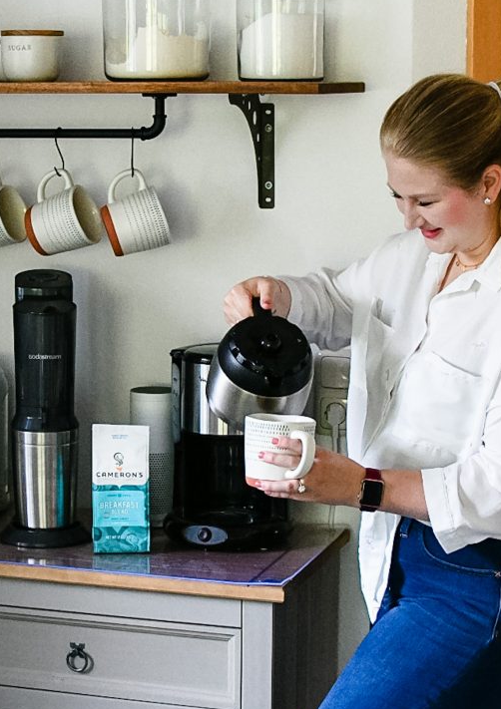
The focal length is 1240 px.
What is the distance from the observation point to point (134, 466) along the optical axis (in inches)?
89.0

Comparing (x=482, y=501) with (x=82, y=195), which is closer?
(x=482, y=501)

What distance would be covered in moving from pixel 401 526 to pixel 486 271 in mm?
403

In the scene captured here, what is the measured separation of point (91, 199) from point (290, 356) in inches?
33.9

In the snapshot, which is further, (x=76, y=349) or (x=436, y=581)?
(x=76, y=349)

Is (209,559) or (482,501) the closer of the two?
(482,501)

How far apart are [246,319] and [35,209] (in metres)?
0.77

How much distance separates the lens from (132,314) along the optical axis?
2.56m

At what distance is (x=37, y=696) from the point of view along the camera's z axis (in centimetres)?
223

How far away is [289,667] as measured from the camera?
2220 mm

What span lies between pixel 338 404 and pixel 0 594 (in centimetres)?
74

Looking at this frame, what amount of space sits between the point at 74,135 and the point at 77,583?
2.87 feet

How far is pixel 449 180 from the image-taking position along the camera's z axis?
173 cm

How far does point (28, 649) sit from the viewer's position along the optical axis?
7.35ft

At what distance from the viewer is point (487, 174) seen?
1740 mm

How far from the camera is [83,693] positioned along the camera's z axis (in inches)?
86.8

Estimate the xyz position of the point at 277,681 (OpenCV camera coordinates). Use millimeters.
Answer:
(47, 563, 2126)

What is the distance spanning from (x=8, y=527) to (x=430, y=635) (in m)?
0.95

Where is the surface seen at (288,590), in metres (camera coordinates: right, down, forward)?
(0.06, 0.40, 2.09)

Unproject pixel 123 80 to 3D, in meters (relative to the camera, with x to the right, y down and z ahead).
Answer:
(-0.23, -0.50, 2.27)

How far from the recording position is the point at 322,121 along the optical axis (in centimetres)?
240

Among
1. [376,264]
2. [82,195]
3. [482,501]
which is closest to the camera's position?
[482,501]

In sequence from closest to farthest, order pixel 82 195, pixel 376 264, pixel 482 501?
pixel 482 501
pixel 376 264
pixel 82 195
